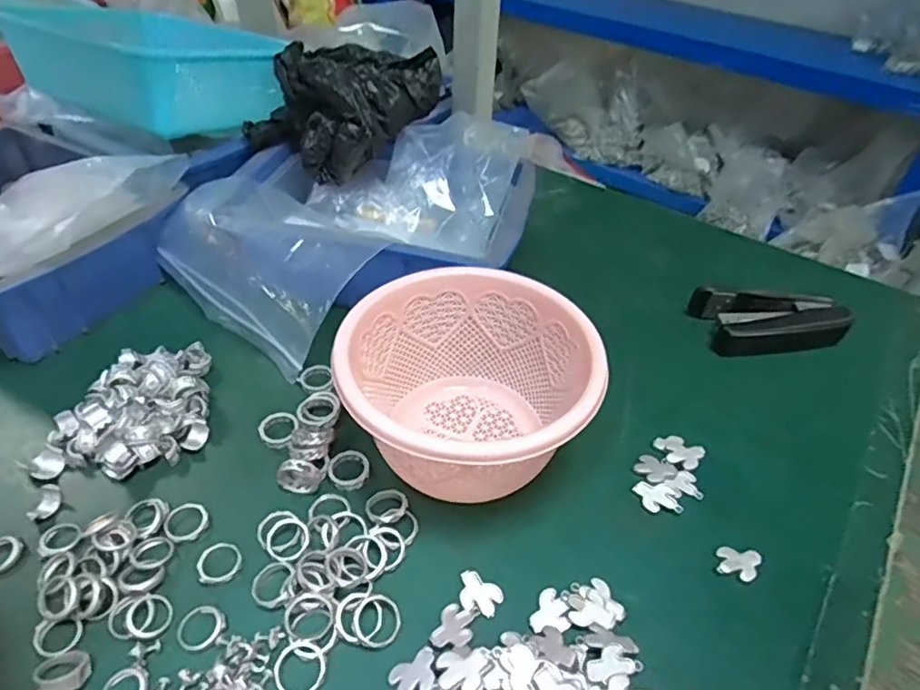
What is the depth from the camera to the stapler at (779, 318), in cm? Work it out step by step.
Edge pixels: (686, 313), (852, 324)
True span across the view ≈ 13.6 cm
Apparent span = √((852 - 686)² + (324 - 313)²) = 166 px
Focal length ≈ 600 px
Depth = focal length × true span / apparent span = 600 × 13.6 / 166 = 49.2 cm
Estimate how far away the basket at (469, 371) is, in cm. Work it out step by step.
Edge pixels: (331, 377), (609, 377)
True span across the view ≈ 16.8 cm
Apparent span = 609 - 331 = 278 px
Depth = focal length × true span / apparent span = 600 × 16.8 / 278 = 36.3 cm
